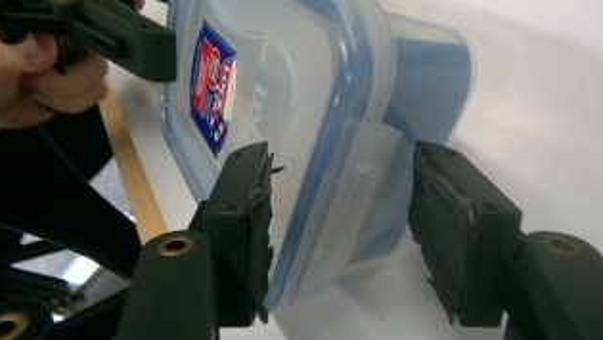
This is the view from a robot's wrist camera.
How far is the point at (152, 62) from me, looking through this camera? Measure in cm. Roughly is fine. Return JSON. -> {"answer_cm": 16}
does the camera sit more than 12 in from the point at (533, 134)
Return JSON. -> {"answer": false}
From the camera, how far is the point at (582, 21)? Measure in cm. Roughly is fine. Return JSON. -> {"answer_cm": 14}
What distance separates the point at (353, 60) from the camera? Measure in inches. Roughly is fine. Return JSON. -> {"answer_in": 3}
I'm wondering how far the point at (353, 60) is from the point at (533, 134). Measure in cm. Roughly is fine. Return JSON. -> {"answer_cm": 9}
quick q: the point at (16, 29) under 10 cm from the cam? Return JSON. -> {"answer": false}
